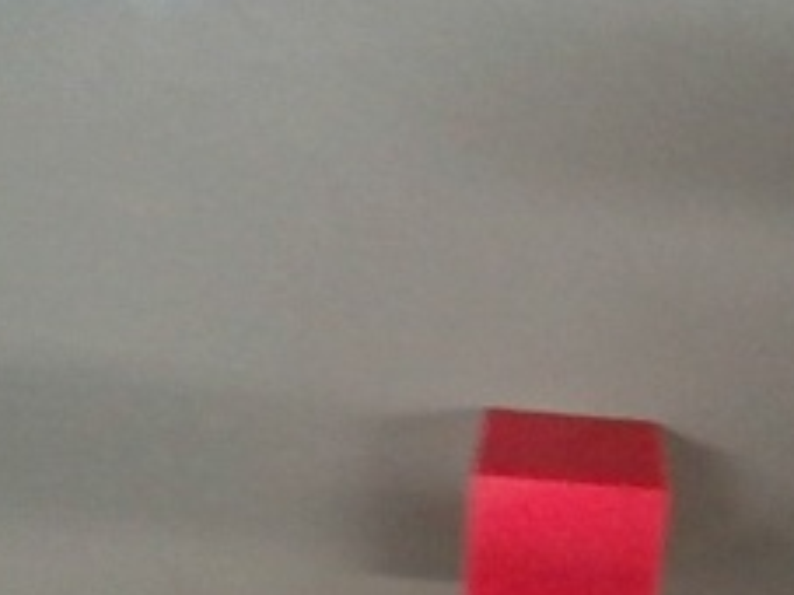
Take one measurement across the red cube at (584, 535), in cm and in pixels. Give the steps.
Actual size ≈ 3.2 cm
Edges: (466, 525), (661, 542)
Size in pixels = sqrt((661 - 466)^2 + (542 - 525)^2) = 196 px
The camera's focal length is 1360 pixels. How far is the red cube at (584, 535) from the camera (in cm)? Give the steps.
Distance from the camera = focal length * actual size / size in pixels = 1360 * 3.2 / 196 = 22.2 cm
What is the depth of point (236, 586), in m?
0.260
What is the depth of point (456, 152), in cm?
22.9
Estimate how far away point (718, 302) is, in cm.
23.8
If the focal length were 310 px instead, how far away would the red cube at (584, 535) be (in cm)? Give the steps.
Distance from the camera = focal length * actual size / size in pixels = 310 * 3.2 / 196 = 5.1 cm
